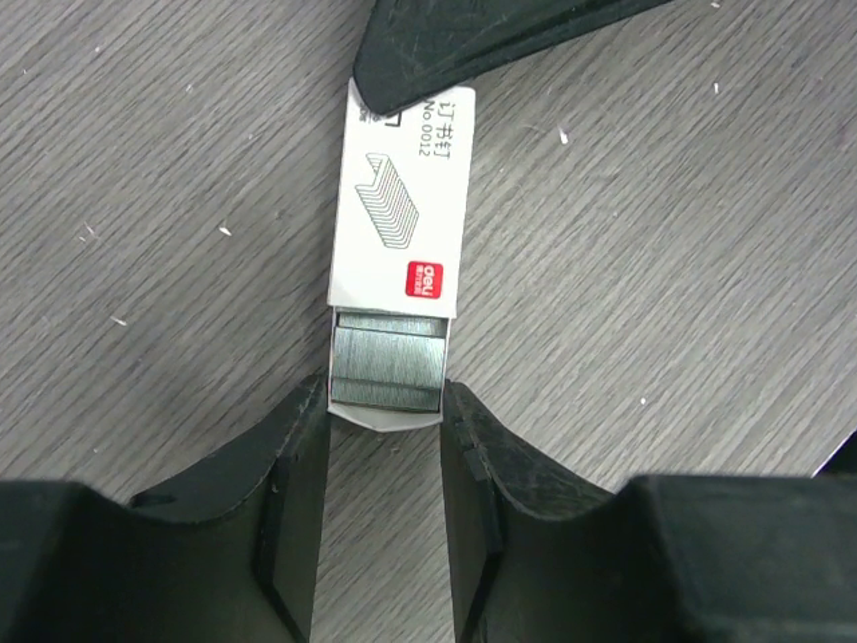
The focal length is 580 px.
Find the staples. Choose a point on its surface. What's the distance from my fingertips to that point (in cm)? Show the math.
Where the fingertips would meet: at (379, 394), depth ~ 14.9 cm
Staples: at (388, 365), depth ~ 13.6 cm
Ahead = object depth - fingertip depth = 13.6 - 14.9 = -1.3 cm
Right of the fingertips ~ 0.2 cm
Down from the fingertips ~ -0.8 cm
Distance = sqrt(ahead**2 + right**2 + down**2) = sqrt((-1.3)**2 + 0.2**2 + (-0.8)**2) = 1.5 cm
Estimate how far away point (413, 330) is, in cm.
13.7
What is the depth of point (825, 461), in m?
0.176
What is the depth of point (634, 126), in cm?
16.4
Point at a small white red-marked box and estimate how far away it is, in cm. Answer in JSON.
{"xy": [402, 201], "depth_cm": 13.5}
